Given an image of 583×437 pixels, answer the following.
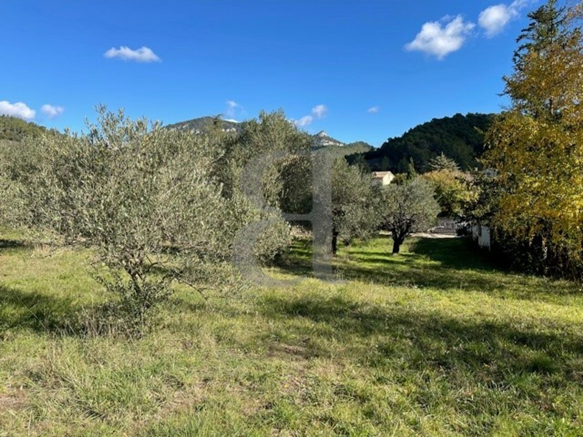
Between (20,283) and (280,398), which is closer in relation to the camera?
(280,398)

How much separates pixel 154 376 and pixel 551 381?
5890 millimetres

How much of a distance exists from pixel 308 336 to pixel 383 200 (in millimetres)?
18852

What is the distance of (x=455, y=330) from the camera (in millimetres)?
8016

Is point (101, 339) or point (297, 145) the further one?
point (297, 145)

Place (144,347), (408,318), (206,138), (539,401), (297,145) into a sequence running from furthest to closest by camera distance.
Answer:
(297,145), (206,138), (408,318), (144,347), (539,401)

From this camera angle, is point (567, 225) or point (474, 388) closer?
point (474, 388)

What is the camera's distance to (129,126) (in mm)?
7055

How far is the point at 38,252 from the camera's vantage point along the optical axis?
7086 mm

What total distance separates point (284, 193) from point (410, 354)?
13513 millimetres

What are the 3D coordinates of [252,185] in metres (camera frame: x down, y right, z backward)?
(-1.62, -1.91, -17.23)

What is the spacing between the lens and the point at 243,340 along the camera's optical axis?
23.2 feet

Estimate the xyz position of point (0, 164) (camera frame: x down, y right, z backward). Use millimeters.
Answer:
(-2811, -15177, -18250)

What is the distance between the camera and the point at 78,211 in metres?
5.66

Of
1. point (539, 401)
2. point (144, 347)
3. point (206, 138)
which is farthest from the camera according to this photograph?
point (206, 138)

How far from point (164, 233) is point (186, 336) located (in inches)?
94.0

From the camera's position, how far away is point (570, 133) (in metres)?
11.7

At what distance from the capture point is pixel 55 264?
50.9 feet

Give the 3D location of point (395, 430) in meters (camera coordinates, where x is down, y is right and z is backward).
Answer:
(2.39, 1.17, -3.94)

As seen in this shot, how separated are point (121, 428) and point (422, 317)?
7511 millimetres

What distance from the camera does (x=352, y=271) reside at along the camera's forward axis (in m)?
17.8

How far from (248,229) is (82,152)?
5.10m

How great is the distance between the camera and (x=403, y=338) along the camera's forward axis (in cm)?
736
